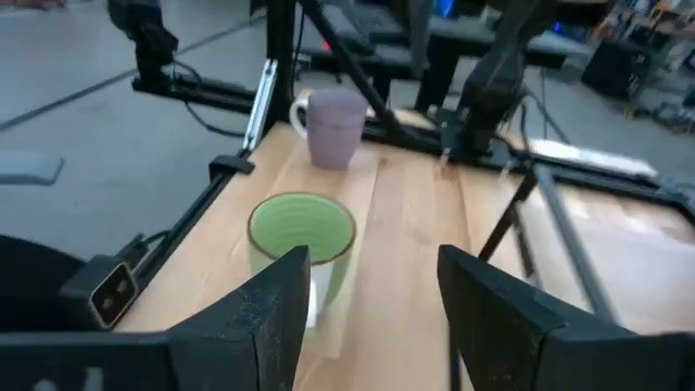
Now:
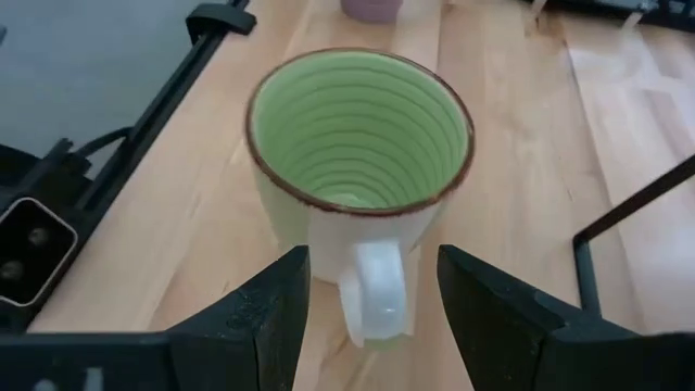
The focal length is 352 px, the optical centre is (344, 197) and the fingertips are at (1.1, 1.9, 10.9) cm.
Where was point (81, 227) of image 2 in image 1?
[139, 285]
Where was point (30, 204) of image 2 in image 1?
[123, 267]
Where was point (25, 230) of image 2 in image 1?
[118, 281]
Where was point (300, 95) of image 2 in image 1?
[277, 212]
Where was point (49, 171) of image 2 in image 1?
[130, 250]
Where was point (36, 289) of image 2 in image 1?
[113, 318]
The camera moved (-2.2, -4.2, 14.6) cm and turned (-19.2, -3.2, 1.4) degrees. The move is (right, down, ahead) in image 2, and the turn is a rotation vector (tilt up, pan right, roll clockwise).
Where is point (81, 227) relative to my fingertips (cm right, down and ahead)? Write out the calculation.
In image 1: (139, 285)
Lens distortion: small
Corrected for the turn = (139, 285) rotated by (19.2, 3.2, -1.4) degrees = (170, 169)
Disparity in x = 170 − 81 = 89 px
Pixels from centre = 170 − 344 = -174 px
Depth = (focal length × move right − pixels from centre × move ahead) ÷ disparity = (352 × (-2.2) − (-174) × 14.6) ÷ 89 = (-774.4 − (-2540.4)) ÷ 89 = 1766 ÷ 89 = 19.8 cm
Right of the camera = (x − centre x) × depth ÷ focal length = (81 − 344) × 19.8 ÷ 352 = -14.8 cm
Down from the camera = (y − centre y) × depth ÷ focal length = (227 − 197) × 19.8 ÷ 352 = 1.7 cm
From the fingertips = (right, down, depth) − fingertips = (-14.8, 1.7, 19.8) − (1.1, 1.9, 10.9) = (-15.9, -0.2, 8.9) cm
If I closed now, would that point be between the fingertips? no
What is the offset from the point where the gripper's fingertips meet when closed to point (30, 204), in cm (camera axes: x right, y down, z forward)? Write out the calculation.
In image 1: (123, 267)
Lens distortion: small
Corrected for the turn = (123, 267) rotated by (19.2, 3.2, -1.4) degrees = (152, 152)
Disparity in x = 152 − 30 = 122 px
Pixels from centre = 152 − 344 = -192 px
Depth = (focal length × move right − pixels from centre × move ahead) ÷ disparity = (352 × (-2.2) − (-192) × 14.6) ÷ 122 = (-774.4 − (-2803.2)) ÷ 122 = 2028.8 ÷ 122 = 16.6 cm
Right of the camera ≈ -15.0 cm
Down from the camera ≈ 0.3 cm
From the fingertips = (right, down, depth) − fingertips = (-15.0, 0.3, 16.6) − (1.1, 1.9, 10.9) = (-16.1, -1.6, 5.7) cm
If I closed now, would that point be between the fingertips? no
